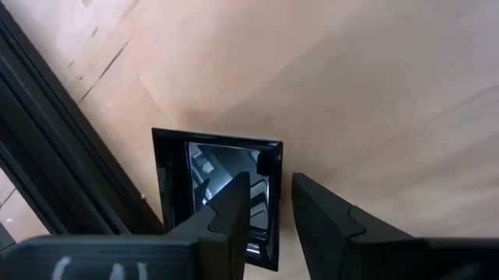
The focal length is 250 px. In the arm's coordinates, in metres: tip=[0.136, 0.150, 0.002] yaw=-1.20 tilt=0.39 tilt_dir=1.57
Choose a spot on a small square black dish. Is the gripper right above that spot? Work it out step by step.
Small square black dish: at (201, 159)
Going straight down, the gripper lands at: (274, 185)
Gap right in the picture ≈ -0.039 m
Gap up in the picture ≈ 0.007 m
Picture right, in the arm's axes = (cos(yaw), sin(yaw)) = (cos(-1.20), sin(-1.20)) = (0.362, -0.932)
Picture up, in the arm's axes = (-sin(yaw), cos(yaw)) = (0.932, 0.362)
Move = gap right × picture right + gap up × picture up = -0.039 × (0.362, -0.932) + 0.007 × (0.932, 0.362) = (-0.008, 0.039) m
New position = tip + move = (0.136, 0.150) + (-0.008, 0.039) = (0.128, 0.189) m
Distance to move = √((-0.008)² + 0.039²) = 0.040 m
Lined up (within 0.02 m)? 0.040 ≥ 0.02, so no
